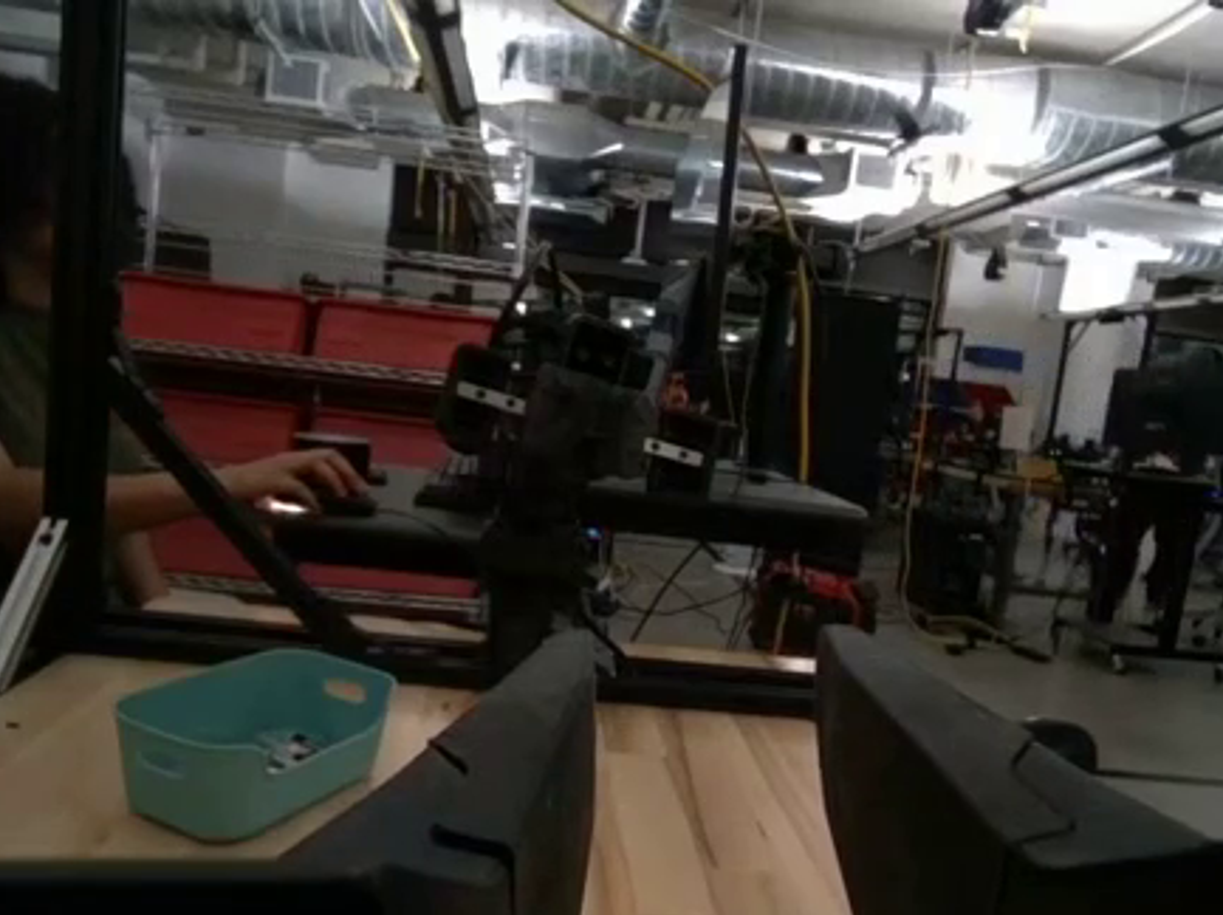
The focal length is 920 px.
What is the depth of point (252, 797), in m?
0.474
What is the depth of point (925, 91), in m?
3.931
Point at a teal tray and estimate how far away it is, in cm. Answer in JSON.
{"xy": [218, 766], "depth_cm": 46.3}
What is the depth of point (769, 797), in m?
0.619
